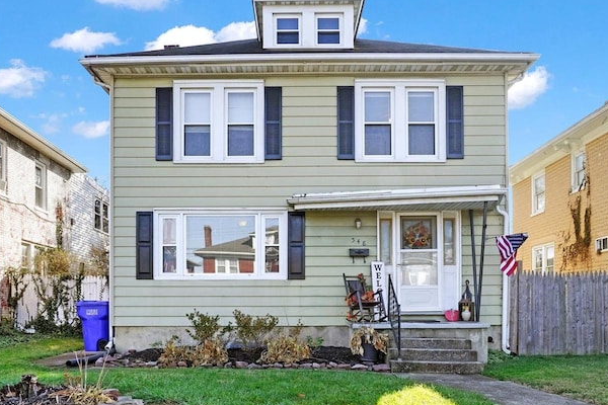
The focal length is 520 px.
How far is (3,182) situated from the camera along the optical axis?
46.7 feet

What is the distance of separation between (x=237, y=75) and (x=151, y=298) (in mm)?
4478

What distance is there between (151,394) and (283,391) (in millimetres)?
1335

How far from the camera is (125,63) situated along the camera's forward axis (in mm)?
9597

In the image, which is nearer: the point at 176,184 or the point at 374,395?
the point at 374,395

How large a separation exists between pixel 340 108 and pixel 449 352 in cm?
482

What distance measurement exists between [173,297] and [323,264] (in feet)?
9.40

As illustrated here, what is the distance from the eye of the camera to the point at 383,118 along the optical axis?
1003 cm

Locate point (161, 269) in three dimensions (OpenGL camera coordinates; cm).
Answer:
(-268, -128, -962)

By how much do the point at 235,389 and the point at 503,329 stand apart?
6.00 m

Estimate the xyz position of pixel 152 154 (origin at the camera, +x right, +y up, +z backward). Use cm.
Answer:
(-286, 89, -985)

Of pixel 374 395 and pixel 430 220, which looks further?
pixel 430 220

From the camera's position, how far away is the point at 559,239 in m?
16.0

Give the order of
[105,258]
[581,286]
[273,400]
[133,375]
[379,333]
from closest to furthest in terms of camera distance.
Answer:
[273,400] < [133,375] < [379,333] < [581,286] < [105,258]

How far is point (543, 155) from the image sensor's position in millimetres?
16649

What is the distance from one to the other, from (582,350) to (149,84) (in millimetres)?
9622

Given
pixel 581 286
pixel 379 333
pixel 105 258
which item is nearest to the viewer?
pixel 379 333

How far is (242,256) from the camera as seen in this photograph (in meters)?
9.72

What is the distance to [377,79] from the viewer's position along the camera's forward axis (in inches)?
394

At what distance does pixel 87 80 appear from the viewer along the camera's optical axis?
10459 mm

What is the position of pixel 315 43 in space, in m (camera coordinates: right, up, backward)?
(0.23, 3.17, -10.77)

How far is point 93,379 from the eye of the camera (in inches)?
225

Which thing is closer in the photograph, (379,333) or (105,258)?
(379,333)
